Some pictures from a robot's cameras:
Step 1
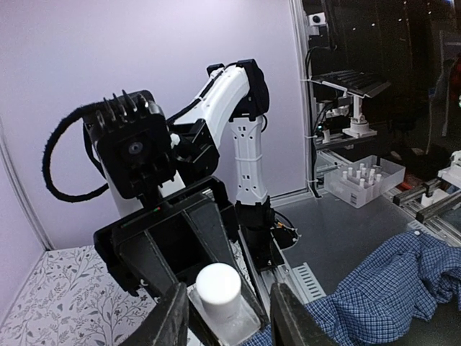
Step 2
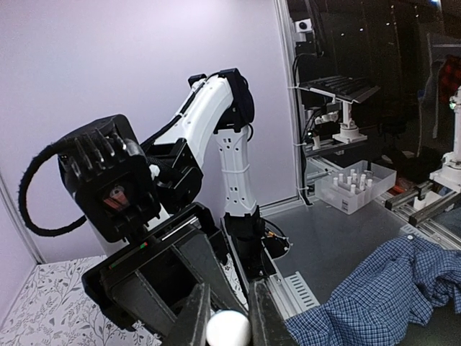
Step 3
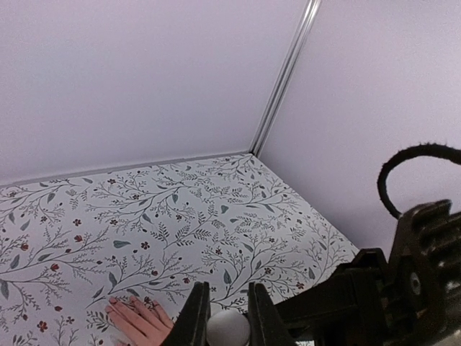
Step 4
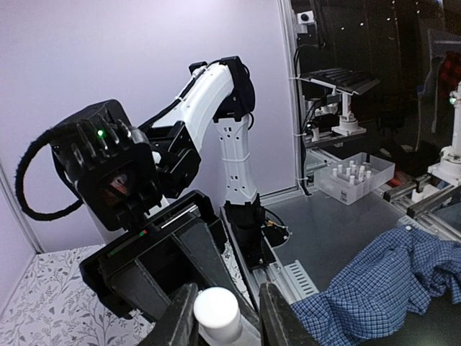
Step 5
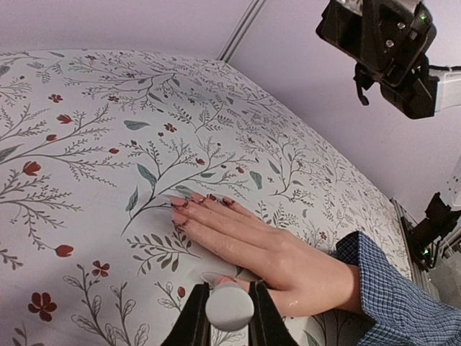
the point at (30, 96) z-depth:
19 centimetres
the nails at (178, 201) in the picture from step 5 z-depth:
18 centimetres
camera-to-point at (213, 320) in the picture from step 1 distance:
9 centimetres
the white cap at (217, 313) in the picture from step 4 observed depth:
7 centimetres
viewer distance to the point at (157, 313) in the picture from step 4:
10 centimetres
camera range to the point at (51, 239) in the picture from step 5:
12 centimetres
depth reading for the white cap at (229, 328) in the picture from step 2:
7 centimetres
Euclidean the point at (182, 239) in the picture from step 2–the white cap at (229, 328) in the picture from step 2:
8 centimetres
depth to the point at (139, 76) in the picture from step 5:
35 centimetres
